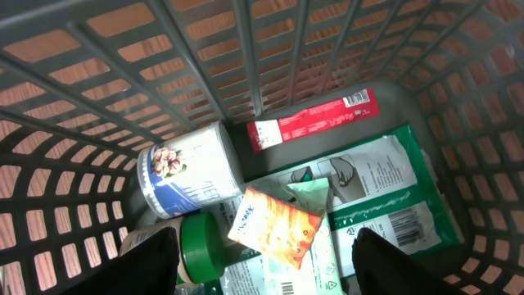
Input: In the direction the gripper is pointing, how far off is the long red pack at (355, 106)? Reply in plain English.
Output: Only counting the approach direction, the long red pack at (355, 106) is forward of the fingertip plane by 0.233 meters.
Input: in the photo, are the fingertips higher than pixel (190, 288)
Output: Yes.
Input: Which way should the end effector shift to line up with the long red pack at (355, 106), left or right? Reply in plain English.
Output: To grasp the long red pack at (355, 106), the jaws have to slide right.
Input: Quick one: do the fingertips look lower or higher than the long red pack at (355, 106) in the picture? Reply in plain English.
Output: In the picture, the fingertips appear lower than the long red pack at (355, 106).
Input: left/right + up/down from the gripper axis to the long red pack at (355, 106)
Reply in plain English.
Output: Aligning the claw with the long red pack at (355, 106) in the gripper's own frame takes 0.109 meters right and 0.023 meters down.
